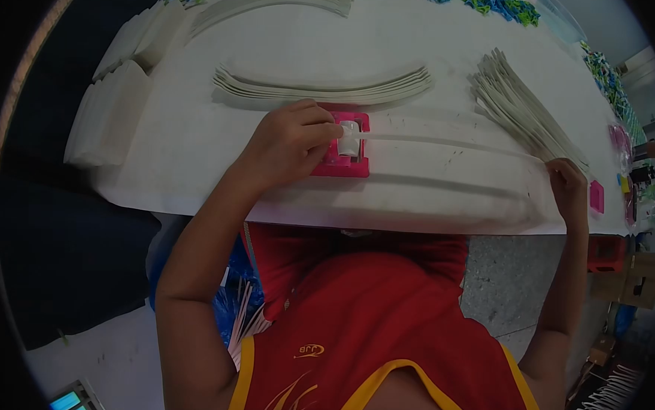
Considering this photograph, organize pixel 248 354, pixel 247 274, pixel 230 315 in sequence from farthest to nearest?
pixel 230 315
pixel 247 274
pixel 248 354

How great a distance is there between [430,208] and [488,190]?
0.434 feet

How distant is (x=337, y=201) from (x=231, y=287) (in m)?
0.76

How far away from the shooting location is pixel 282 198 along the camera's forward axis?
0.35 metres

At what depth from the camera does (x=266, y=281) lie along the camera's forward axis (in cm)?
47.5

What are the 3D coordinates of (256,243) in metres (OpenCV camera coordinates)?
(-0.157, 0.085, 0.483)

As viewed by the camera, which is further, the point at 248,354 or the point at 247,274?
the point at 247,274

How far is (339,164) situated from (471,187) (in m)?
0.24

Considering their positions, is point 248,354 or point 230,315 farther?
point 230,315

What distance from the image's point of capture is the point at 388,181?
1.152 feet

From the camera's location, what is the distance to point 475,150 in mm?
353

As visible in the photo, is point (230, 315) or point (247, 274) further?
point (230, 315)

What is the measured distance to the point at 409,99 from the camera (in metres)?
0.36

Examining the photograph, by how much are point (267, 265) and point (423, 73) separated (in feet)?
1.63

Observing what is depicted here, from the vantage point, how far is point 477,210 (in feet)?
1.14

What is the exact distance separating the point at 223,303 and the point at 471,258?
122.7 cm

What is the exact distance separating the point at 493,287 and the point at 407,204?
3.716 ft

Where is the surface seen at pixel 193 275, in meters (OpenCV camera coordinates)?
(-0.174, 0.091, 0.250)

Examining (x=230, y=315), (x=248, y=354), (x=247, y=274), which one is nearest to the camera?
(x=248, y=354)

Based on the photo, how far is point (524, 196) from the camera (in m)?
0.34

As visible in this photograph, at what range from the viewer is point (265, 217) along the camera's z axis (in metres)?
0.37

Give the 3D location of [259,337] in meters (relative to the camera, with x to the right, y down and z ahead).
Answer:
(-0.086, 0.164, 0.241)

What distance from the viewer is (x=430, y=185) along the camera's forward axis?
351 mm
